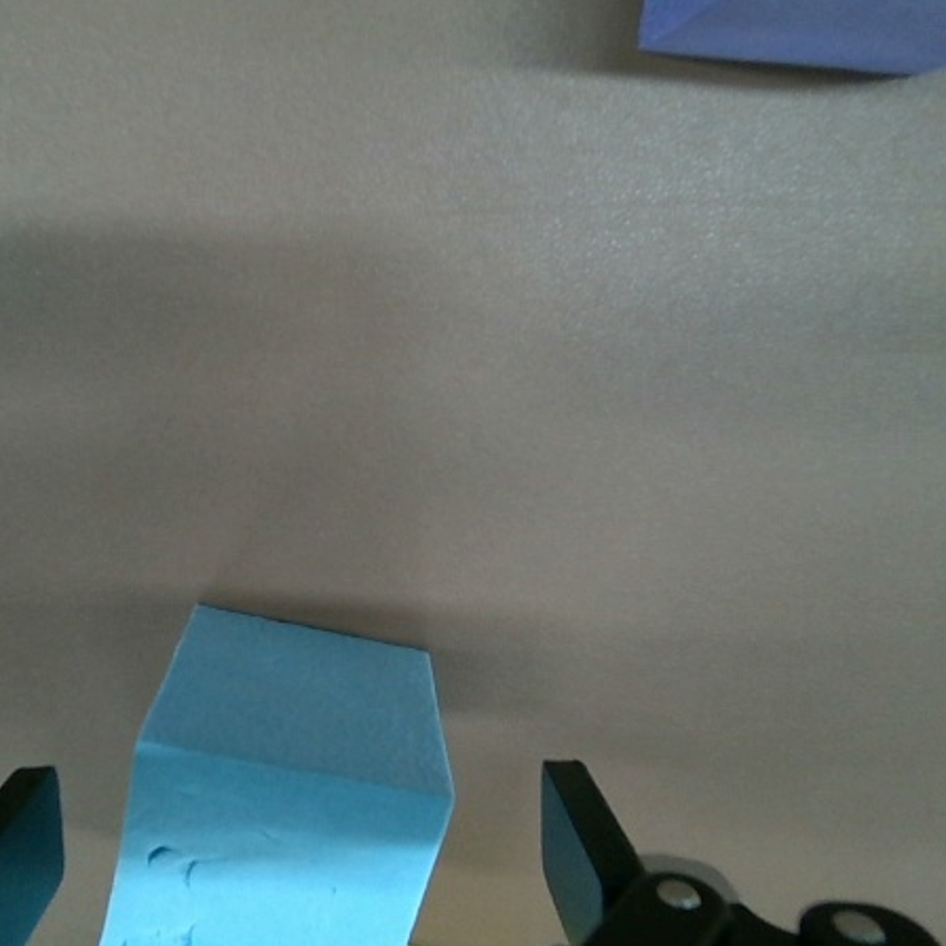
> If this photo is mirrored horizontally, which side of the purple block at column 868, row 22 will the light blue block at column 292, row 788 be on, left or right?
right
> Which way would you flick the purple block at column 868, row 22, right or left from the camera's view, to widen its gap to the light blue block at column 292, row 788?
right
> If a banner gradually covered the image from the bottom up, which of the light blue block at column 292, row 788 or the purple block at column 868, row 22 would be hidden first?
the light blue block
